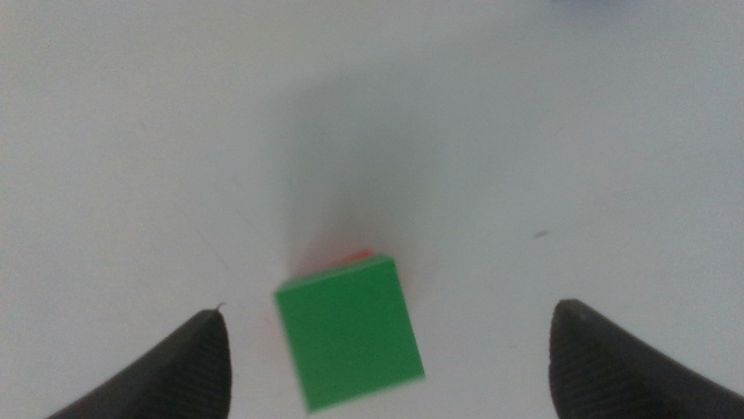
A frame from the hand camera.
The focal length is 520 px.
Ignoring sideways offset, the green cube @ <349, 332> is ahead of the fingertips along the gripper's pointing direction by 7 cm.
With the gripper as reference, the green cube @ <349, 332> sits to the left.
